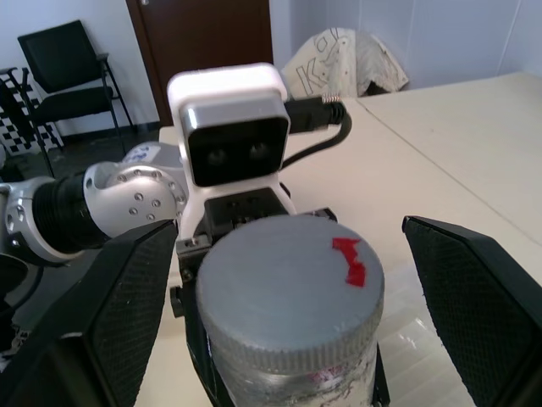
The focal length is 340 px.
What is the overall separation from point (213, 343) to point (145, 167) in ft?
0.524

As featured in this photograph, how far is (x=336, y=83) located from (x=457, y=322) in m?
1.332

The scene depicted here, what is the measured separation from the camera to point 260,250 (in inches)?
3.60

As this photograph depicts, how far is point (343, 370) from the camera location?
7.7 cm

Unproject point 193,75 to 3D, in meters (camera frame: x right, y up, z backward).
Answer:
(-0.028, 0.047, -0.126)

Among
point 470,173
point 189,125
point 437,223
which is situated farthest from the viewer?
point 470,173

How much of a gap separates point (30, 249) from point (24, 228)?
1.8cm

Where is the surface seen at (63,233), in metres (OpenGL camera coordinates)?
(-0.143, -0.022, -0.234)

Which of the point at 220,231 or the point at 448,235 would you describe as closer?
the point at 448,235

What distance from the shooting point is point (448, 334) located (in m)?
0.079

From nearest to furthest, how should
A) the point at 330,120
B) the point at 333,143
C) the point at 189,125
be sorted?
1. the point at 189,125
2. the point at 330,120
3. the point at 333,143

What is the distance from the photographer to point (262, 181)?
164 mm

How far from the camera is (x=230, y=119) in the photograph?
12.4 cm

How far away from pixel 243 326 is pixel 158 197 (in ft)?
0.543

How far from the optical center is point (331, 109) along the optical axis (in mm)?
152

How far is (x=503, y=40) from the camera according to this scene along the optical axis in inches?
29.93

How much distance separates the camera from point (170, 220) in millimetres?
92

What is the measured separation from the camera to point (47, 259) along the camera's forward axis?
24.4 cm

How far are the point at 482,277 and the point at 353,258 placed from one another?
0.029 m

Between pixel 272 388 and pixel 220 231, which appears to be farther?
pixel 220 231

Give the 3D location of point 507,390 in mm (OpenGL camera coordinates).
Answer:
(45, -35, -62)

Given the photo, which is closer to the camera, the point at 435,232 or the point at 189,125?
the point at 435,232

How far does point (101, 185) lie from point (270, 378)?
188mm
